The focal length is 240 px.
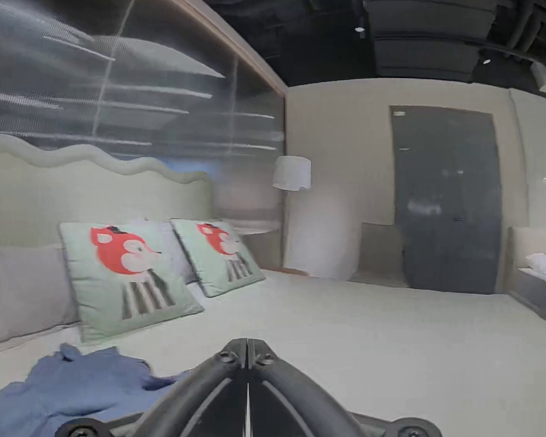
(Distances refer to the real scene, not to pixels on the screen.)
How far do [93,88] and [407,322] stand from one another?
1727mm

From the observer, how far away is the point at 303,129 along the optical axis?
3040 mm

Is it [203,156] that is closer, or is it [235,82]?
[203,156]

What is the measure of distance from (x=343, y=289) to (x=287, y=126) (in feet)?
8.500

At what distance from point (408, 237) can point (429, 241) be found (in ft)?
0.887

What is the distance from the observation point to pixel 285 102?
123.72 inches

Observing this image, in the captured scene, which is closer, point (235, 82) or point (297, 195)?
point (235, 82)

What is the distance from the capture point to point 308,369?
45.5 cm

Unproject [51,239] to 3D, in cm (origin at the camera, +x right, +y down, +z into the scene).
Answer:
(-87.0, 6.0, 65.1)

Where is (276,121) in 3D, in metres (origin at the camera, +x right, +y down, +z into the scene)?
(0.062, -1.252, 2.903)

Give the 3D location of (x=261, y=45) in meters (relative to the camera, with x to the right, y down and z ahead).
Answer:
(-0.132, -2.877, 3.279)

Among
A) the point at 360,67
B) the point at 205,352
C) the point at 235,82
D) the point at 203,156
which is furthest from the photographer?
the point at 360,67

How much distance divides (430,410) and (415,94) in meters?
3.281

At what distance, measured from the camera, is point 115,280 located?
55.8cm

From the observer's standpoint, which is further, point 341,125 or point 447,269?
point 341,125

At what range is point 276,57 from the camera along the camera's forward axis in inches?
127.83

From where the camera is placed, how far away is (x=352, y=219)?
2.743 m

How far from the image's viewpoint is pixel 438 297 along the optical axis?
935 millimetres

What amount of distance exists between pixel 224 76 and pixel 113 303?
81.85 inches

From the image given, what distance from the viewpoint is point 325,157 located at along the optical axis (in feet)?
9.532

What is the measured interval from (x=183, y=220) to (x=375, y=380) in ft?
3.319

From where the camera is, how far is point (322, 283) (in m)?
1.226

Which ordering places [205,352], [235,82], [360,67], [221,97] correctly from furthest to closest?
[360,67], [235,82], [221,97], [205,352]
